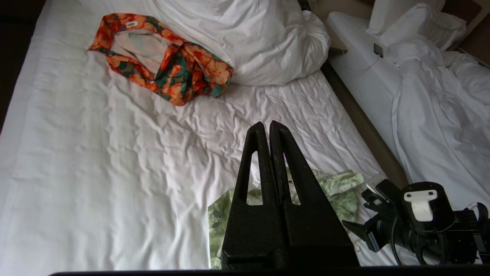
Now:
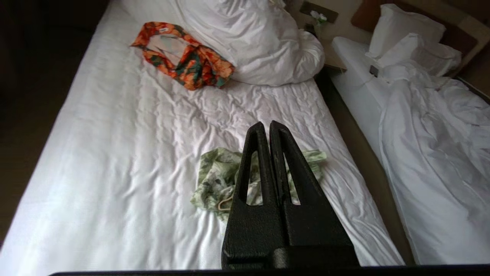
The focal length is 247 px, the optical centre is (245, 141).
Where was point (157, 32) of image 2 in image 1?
[124, 27]
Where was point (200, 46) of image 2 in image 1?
[184, 44]
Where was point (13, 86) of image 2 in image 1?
out of view
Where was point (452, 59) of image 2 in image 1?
[457, 29]
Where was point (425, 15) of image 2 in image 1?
out of view
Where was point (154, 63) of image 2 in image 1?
[124, 74]
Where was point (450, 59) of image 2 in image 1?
[455, 30]
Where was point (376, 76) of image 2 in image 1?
[381, 56]
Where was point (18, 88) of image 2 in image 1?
out of view
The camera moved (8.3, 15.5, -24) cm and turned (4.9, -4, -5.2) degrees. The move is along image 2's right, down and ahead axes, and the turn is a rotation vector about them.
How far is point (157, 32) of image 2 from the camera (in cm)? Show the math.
Match in image 1: (124, 27)
Lens distortion: small
Corrected for the turn = (124, 27) rotated by (-4.9, 4, 5.2) degrees = (158, 46)
Shift in y = 46 - 32 = 14 px
Pixels from centre = 46 - 141 = -95 px
Depth = (focal length · move down - pixels from centre · move ahead) / shift = (247 · 15.5 - (-95) · (-24)) / 14 = (3828.5 - 2280) / 14 = 1548.5 / 14 = 110.6 cm
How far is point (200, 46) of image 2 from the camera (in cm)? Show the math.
Match in image 1: (184, 44)
Lens distortion: small
Corrected for the turn = (184, 44) rotated by (-4.9, 4, 5.2) degrees = (211, 65)
Shift in y = 65 - 46 = 19 px
Pixels from centre = 65 - 141 = -76 px
Depth = (focal length · move down - pixels from centre · move ahead) / shift = (247 · 15.5 - (-76) · (-24)) / 19 = (3828.5 - 1824) / 19 = 2004.5 / 19 = 105.5 cm
